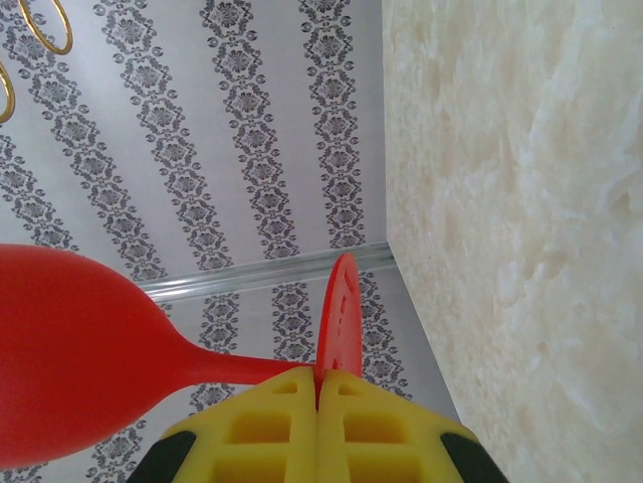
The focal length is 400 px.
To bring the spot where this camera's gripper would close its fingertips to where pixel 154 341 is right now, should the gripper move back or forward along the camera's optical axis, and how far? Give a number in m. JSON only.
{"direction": "forward", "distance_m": 0.037}

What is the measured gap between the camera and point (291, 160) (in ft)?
2.21

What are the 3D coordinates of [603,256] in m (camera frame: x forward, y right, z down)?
(0.190, 0.140, 0.005)

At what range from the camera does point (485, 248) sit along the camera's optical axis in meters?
0.32

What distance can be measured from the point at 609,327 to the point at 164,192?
0.65 metres

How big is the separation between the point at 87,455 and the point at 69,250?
0.36 m

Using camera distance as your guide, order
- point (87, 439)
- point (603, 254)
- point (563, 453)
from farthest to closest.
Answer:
1. point (563, 453)
2. point (603, 254)
3. point (87, 439)

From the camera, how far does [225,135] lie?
0.63 metres

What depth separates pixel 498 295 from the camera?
311 millimetres

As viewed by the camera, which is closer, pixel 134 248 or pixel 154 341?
pixel 154 341

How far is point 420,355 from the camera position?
0.63 metres

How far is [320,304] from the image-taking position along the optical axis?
739 mm

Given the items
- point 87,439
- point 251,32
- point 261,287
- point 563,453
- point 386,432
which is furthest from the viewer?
point 261,287

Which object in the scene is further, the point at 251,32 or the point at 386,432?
the point at 251,32

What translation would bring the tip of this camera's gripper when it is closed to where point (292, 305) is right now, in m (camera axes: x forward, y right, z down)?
(0.654, -0.042, 0.080)

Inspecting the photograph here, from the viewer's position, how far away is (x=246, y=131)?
0.63 metres

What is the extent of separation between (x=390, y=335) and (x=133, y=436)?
428mm

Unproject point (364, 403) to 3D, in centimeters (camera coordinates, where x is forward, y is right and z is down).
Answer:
(7.3, 0.9, 2.9)

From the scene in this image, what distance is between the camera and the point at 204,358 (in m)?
0.13

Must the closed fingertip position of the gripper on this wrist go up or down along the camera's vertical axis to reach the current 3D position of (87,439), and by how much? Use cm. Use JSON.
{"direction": "down", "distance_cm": 2.7}

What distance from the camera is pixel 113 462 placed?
560 mm

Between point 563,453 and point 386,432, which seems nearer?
point 386,432

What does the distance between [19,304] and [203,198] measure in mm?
605

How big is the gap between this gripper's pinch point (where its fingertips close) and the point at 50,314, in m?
0.09

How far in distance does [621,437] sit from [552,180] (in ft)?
0.45

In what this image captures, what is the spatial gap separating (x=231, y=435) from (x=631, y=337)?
198mm

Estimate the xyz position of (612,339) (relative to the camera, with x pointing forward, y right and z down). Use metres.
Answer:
(0.193, 0.147, 0.047)
